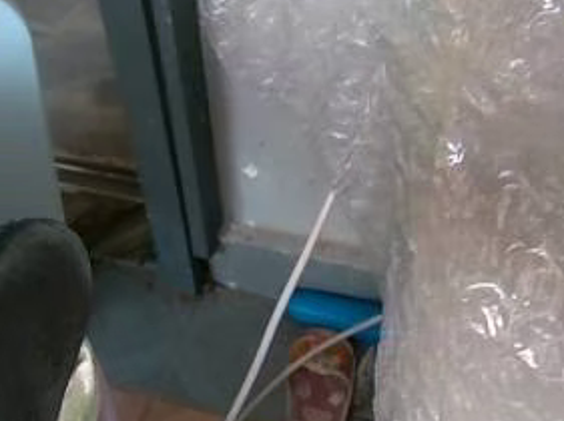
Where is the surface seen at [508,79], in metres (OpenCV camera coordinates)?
(0.036, -0.021, 0.128)

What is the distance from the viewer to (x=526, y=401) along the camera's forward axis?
165mm

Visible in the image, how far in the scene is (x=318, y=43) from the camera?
161 millimetres

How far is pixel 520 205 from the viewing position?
0.463ft

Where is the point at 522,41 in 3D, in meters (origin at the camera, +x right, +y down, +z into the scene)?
(0.037, -0.026, 0.123)

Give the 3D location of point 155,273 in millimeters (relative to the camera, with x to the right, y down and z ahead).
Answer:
(-162, 81, 1060)

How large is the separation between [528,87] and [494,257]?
37mm

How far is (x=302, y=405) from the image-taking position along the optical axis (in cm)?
91.4

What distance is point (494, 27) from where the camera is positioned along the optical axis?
12.5cm

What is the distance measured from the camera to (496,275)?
0.502ft

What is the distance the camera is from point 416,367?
180mm

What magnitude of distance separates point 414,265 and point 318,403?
30.50 inches

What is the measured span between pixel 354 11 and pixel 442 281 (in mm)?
56

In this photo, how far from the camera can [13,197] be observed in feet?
1.50

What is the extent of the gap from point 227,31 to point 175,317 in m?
0.86

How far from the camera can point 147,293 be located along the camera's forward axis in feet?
3.42
